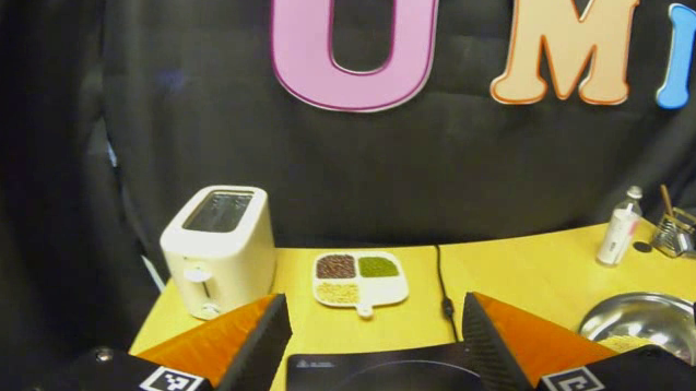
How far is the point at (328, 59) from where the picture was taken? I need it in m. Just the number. 0.513
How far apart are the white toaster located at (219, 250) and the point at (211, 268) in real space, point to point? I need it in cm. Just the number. 3.0
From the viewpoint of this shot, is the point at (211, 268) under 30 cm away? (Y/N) N.
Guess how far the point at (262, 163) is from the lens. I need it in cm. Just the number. 61.1
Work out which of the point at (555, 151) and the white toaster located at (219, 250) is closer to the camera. white toaster located at (219, 250)
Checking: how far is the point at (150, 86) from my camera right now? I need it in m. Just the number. 0.531
